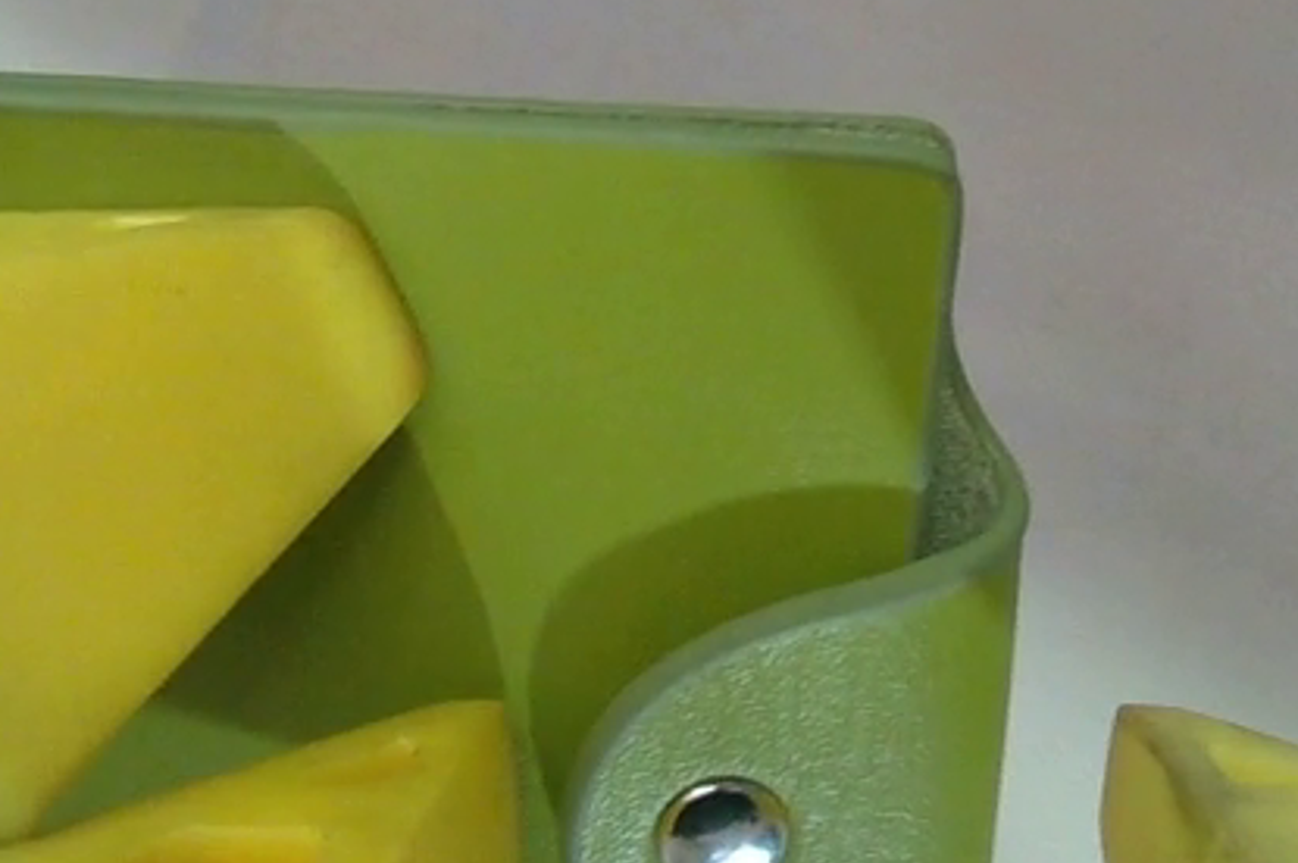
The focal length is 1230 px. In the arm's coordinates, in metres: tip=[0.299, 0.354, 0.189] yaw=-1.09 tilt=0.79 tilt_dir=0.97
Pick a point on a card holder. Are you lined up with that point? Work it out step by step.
Card holder: at (683, 361)
Going straight down, the gripper lands at: (815, 764)
Error right in the image ≈ -0.005 m
Error up in the image ≈ 0.030 m
Image right, in the arm's axes = (cos(yaw), sin(yaw)) = (cos(-1.09), sin(-1.09)) = (0.462, -0.887)
Image up, in the arm's axes = (-sin(yaw), cos(yaw)) = (0.887, 0.462)
Move = error right · image right + error up · image up = -0.005 · (0.462, -0.887) + 0.030 · (0.887, 0.462) = (0.024, 0.018) m
New position = tip + move = (0.299, 0.354) + (0.024, 0.018) = (0.323, 0.372) m
Distance to move = √(0.024² + 0.018²) = 0.030 m
Lined up (within 0.02 m)? 0.030 ≥ 0.02, so no
